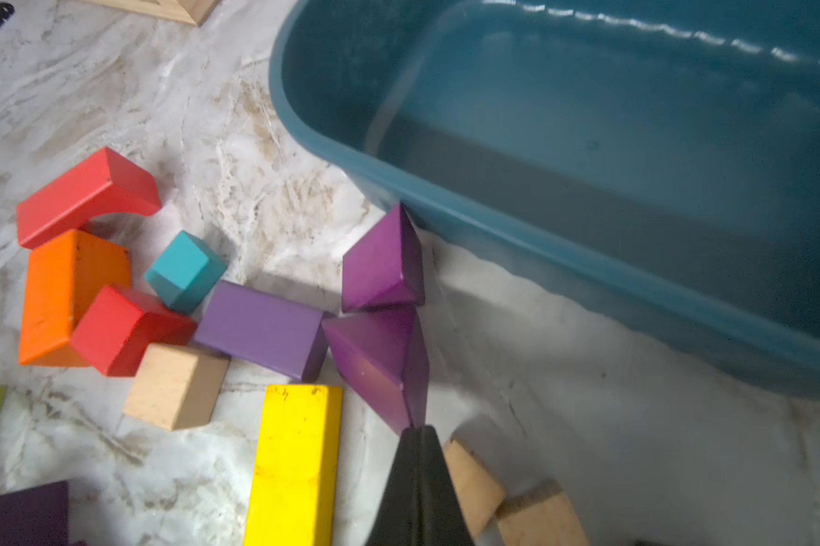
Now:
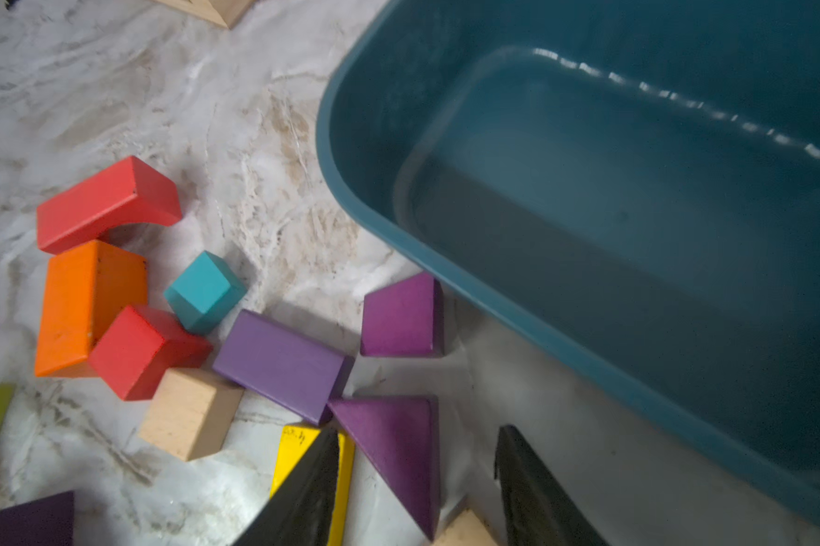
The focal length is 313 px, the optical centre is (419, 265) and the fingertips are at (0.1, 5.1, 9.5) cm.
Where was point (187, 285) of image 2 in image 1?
[166, 264]
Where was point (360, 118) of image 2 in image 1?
[317, 69]
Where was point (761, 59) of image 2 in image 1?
out of view
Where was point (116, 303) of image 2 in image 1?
[96, 287]
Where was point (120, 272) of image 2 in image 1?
[101, 260]
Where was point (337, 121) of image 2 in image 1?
[291, 68]
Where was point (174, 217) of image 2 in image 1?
[153, 205]
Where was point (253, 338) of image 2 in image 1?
[233, 306]
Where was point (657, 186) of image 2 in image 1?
[625, 112]
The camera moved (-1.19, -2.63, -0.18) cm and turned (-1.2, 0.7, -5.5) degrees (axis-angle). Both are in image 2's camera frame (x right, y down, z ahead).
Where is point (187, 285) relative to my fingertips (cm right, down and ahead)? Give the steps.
Same point in image 1: (166, 264)
Lens distortion: small
With the camera's turn undone = (166, 264) rotated by (1.2, -0.7, 5.5) degrees = (161, 233)
Disparity in y = 233 - 285 = -52 px
Pixels from centre = 233 - 265 = -32 px
Depth = (focal length · move down - pixels from centre · move ahead) / disparity = (313 · (-2.63) - (-32) · (-0.18)) / (-52) = (-823.19 - 5.76) / (-52) = -828.95 / (-52) = 15.9 cm
Right of the camera = (x - centre x) · depth / focal length = (187 - 419) · 15.9 / 313 = -11.8 cm
Down from the camera = (y - centre y) · depth / focal length = (285 - 265) · 15.9 / 313 = 1.0 cm
Offset = (right, down, depth) - fingertips = (-11.8, 1.0, 15.9) - (0.1, 5.1, 9.5) = (-11.9, -4.1, 6.4) cm
Would the fingertips close on that exact spot? no
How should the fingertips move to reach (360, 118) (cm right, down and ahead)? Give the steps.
Same point in image 1: (317, 69)
Lens distortion: small
With the camera's turn undone = (317, 69) rotated by (1.2, -0.7, 5.5) degrees = (331, 50)
Disparity in y = 50 - 118 = -68 px
Pixels from centre = 50 - 265 = -215 px
Depth = (focal length · move down - pixels from centre · move ahead) / disparity = (313 · (-2.63) - (-215) · (-0.18)) / (-68) = (-823.19 - 38.7) / (-68) = -861.89 / (-68) = 12.7 cm
Right of the camera ≈ -2.4 cm
Down from the camera ≈ -5.5 cm
Offset = (right, down, depth) - fingertips = (-2.4, -5.5, 12.7) - (0.1, 5.1, 9.5) = (-2.5, -10.6, 3.2) cm
Would the fingertips close on that exact spot? no
